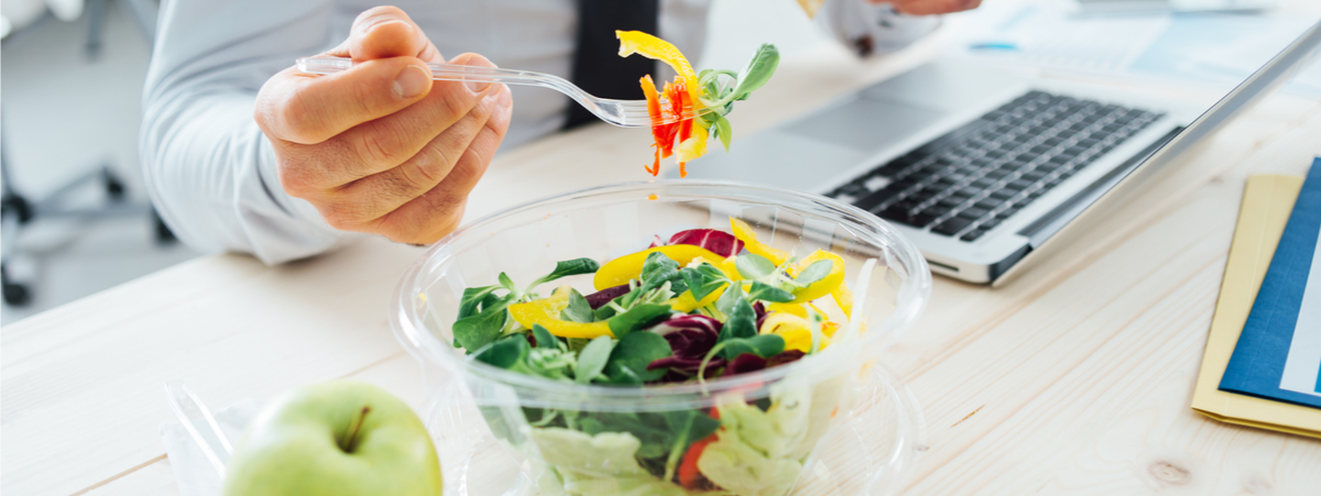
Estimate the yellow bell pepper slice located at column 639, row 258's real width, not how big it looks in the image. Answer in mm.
9mm

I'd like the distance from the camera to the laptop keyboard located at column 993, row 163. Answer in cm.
51.4cm

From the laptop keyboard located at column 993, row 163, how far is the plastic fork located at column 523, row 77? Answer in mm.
285mm

